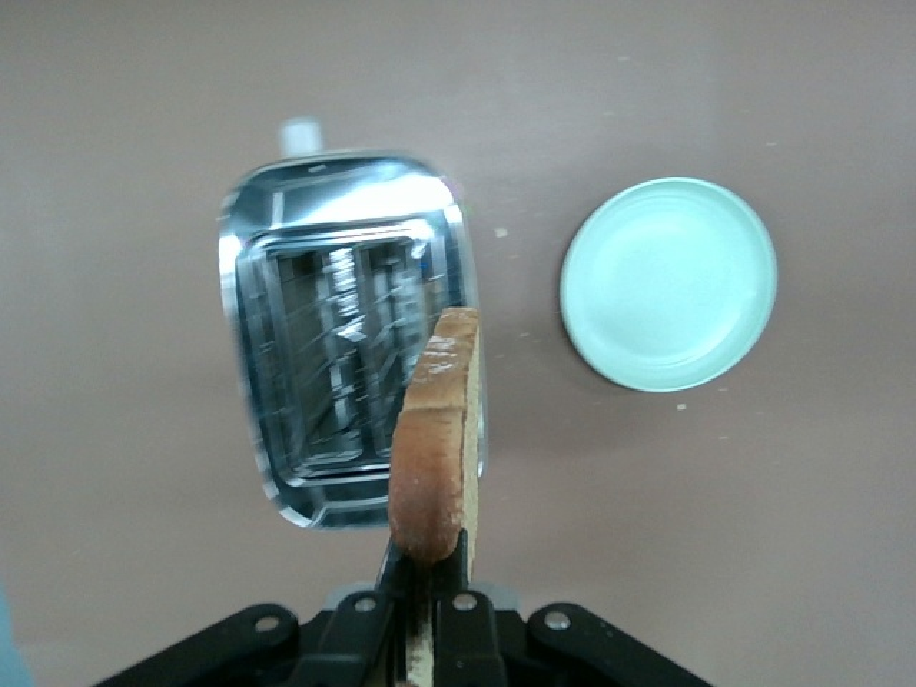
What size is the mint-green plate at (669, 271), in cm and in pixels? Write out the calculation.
Real size ≈ 20.1 cm
Edges: (561, 284), (776, 284)
Size in pixels = 776 - 561 = 215 px
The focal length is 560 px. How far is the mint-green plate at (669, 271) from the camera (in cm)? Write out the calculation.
Depth = focal length × real size / size in pixels = 560 × 20.1 / 215 = 52.4 cm
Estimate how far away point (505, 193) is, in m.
0.51
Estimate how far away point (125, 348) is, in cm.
53.3
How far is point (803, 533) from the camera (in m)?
0.59
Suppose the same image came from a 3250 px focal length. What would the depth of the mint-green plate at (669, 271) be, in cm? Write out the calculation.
Depth = focal length × real size / size in pixels = 3250 × 20.1 / 215 = 303.8 cm
